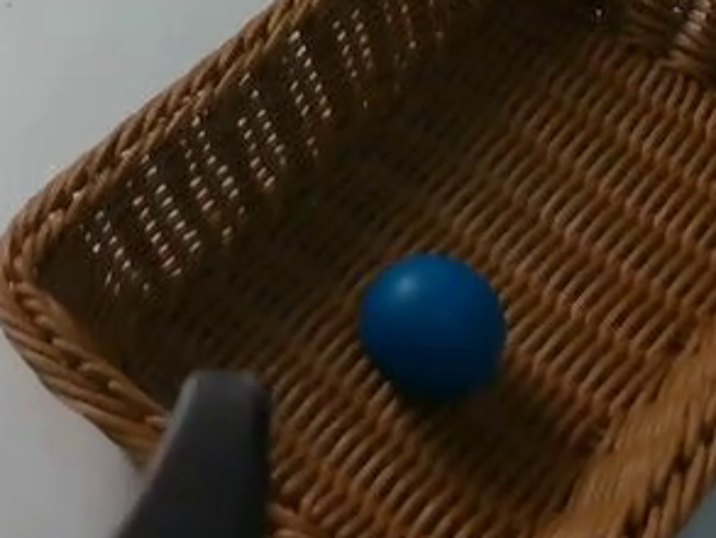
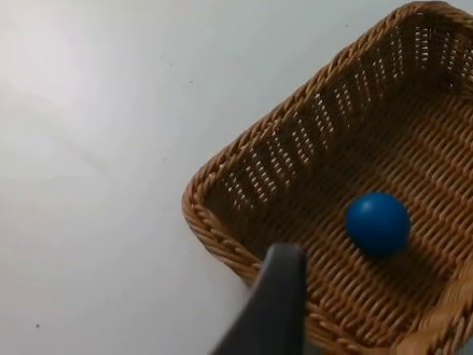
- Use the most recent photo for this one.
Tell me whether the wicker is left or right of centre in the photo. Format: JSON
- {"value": "right"}
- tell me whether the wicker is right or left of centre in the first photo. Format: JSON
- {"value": "right"}
